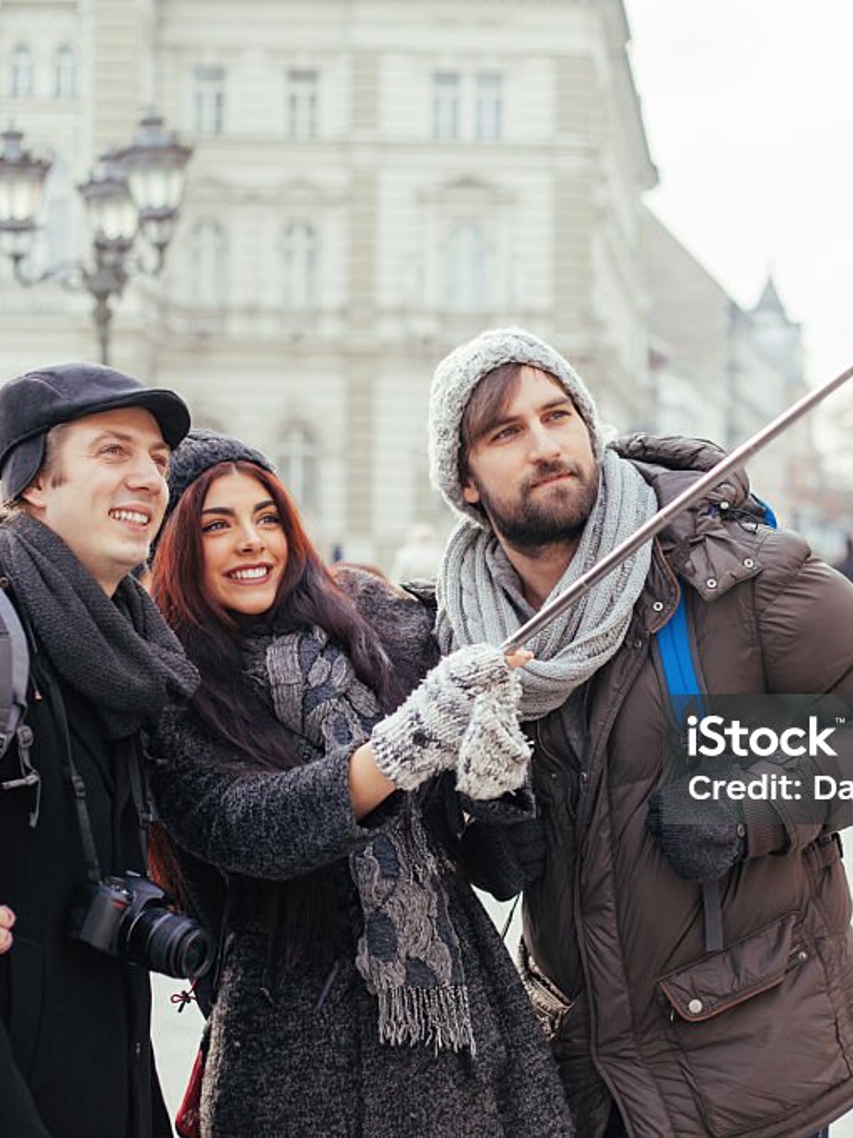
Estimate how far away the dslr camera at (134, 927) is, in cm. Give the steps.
Opposite edges: (80, 899), (211, 949)
True size ≈ 21.8 cm
Apparent size = √((211 - 80)² + (949 - 899)²) = 140 px
Focal length ≈ 1610 px
Depth = focal length · true size / apparent size = 1610 · 21.8 / 140 = 250.7 cm
